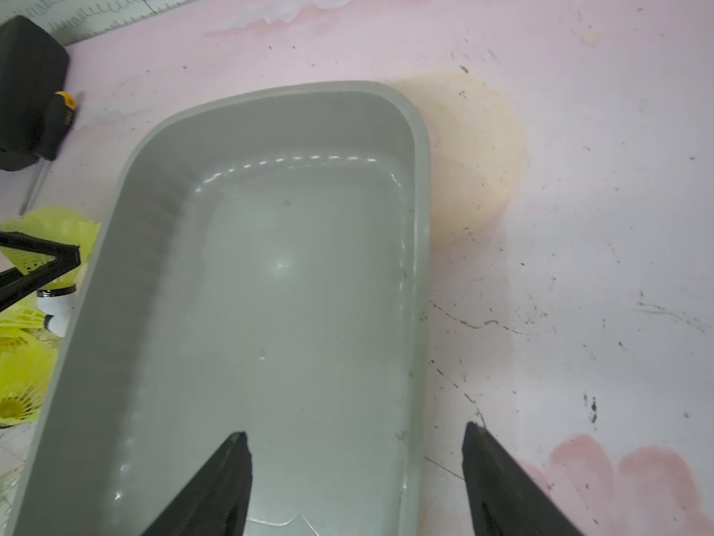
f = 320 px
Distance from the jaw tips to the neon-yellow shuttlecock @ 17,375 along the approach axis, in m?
0.158 m
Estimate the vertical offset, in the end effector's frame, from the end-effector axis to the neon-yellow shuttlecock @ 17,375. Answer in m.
down by 0.131 m
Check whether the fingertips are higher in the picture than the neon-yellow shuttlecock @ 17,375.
no
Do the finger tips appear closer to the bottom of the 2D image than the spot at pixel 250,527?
no
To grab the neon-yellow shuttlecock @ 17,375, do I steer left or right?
left
